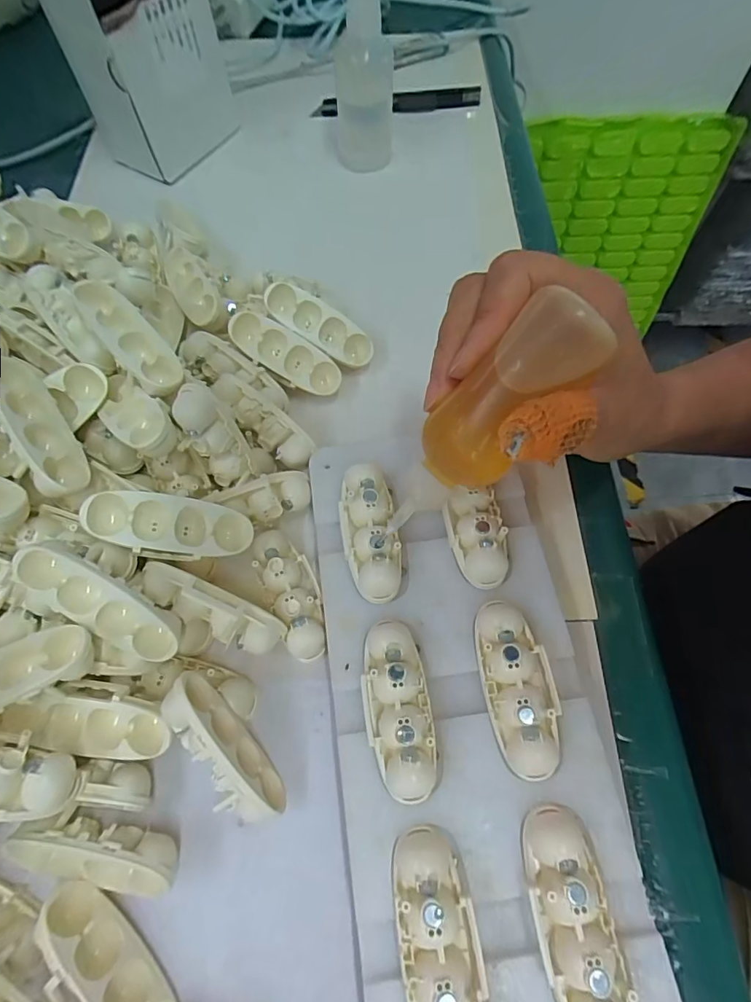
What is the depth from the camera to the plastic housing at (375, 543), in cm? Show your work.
Edge pixels: (357, 464), (383, 603)
True size across the line of sight: about 6.2 cm
Size in pixels = sqrt((383 - 357)^2 + (603 - 464)^2) = 141 px
Focal length: about 490 px
Depth = focal length * true size / size in pixels = 490 * 6.2 / 141 = 21.5 cm
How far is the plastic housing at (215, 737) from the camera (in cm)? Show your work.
Edge pixels: (180, 673), (265, 820)
True size across the line of sight: about 6.4 cm
Size in pixels = sqrt((265 - 180)^2 + (820 - 673)^2) = 170 px
Depth = focal length * true size / size in pixels = 490 * 6.4 / 170 = 18.4 cm
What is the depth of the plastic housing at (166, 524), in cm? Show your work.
Edge pixels: (79, 516), (253, 534)
True size across the line of sight: about 7.3 cm
Size in pixels = sqrt((253 - 79)^2 + (534 - 516)^2) = 175 px
Depth = focal length * true size / size in pixels = 490 * 7.3 / 175 = 20.4 cm
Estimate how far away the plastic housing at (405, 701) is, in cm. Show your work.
Edge pixels: (383, 621), (413, 805)
True size across the line of sight: about 7.1 cm
Size in pixels = sqrt((413 - 383)^2 + (805 - 621)^2) = 186 px
Depth = focal length * true size / size in pixels = 490 * 7.1 / 186 = 18.7 cm
